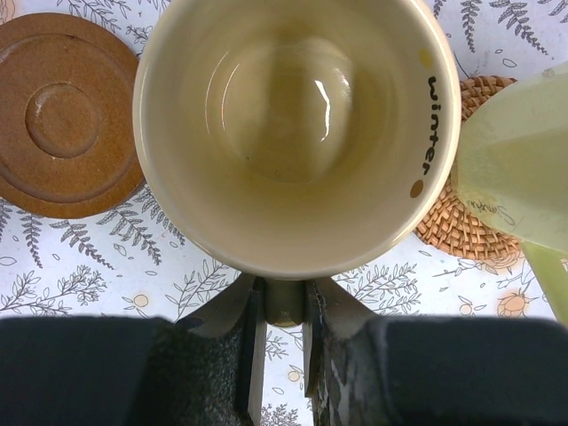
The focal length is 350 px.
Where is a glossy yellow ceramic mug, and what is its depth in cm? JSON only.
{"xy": [296, 122], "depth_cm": 14.1}
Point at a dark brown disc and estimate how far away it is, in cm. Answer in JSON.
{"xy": [69, 160], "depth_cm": 19.2}
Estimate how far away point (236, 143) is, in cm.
13.8
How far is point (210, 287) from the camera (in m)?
0.212
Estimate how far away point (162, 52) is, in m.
0.084
